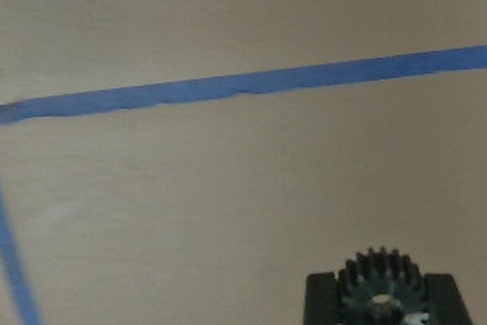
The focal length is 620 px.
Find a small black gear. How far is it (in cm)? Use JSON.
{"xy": [383, 293], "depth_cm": 14.2}
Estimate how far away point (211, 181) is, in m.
0.286
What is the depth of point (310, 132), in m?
0.280
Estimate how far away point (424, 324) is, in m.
0.133
